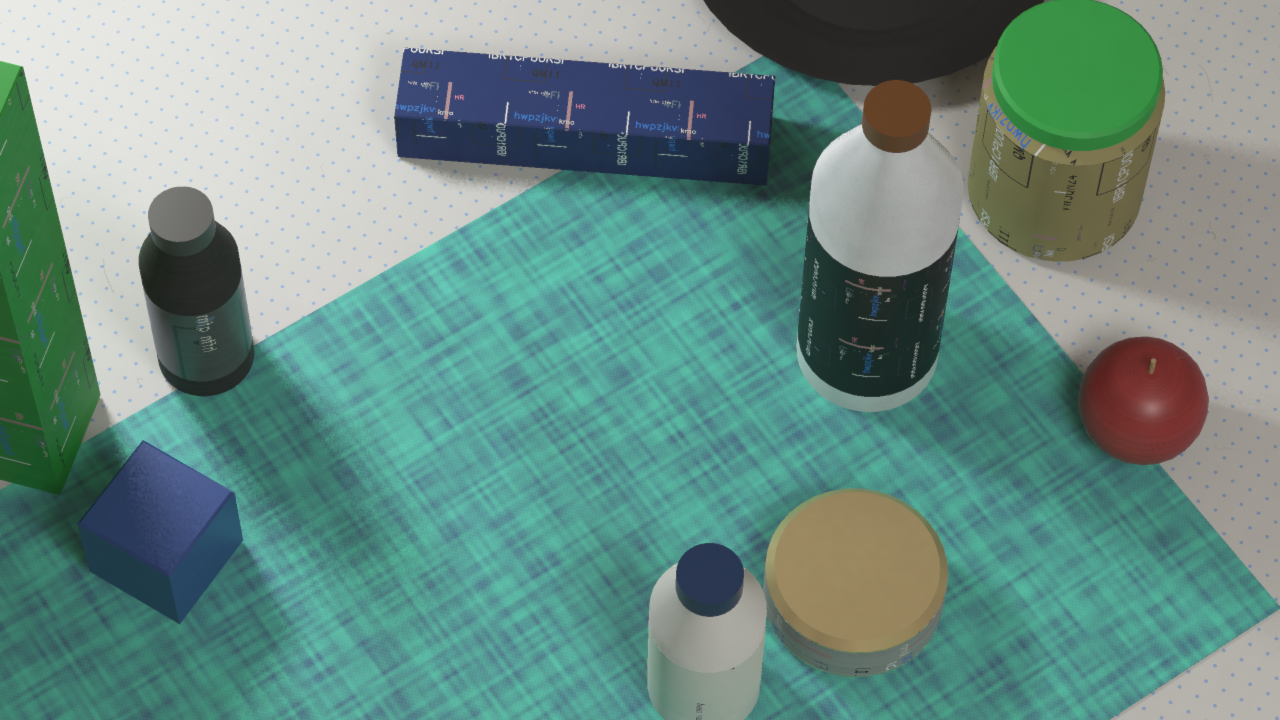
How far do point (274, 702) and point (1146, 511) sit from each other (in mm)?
425

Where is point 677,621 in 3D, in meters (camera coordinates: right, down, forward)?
(0.017, 0.116, 1.681)

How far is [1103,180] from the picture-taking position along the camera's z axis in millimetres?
1815

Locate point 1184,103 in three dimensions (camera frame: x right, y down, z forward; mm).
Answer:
(277, -131, 1930)

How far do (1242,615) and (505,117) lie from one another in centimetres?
43.4

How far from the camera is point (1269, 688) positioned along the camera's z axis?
5.807ft

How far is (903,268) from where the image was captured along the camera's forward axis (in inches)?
67.84

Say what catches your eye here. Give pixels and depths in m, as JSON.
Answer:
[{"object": "bottle", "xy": [195, 295], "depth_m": 1.760}, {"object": "cube", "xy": [161, 531], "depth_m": 1.746}]

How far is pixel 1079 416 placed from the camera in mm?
1839

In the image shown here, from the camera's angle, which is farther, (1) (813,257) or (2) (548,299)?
(2) (548,299)

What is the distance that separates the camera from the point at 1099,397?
1.792 metres

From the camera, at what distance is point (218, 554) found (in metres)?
1.779

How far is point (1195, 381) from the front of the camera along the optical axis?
1.793m

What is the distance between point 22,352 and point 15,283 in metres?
0.047

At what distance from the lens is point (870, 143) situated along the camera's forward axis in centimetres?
168.2

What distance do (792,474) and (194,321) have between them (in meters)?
0.295
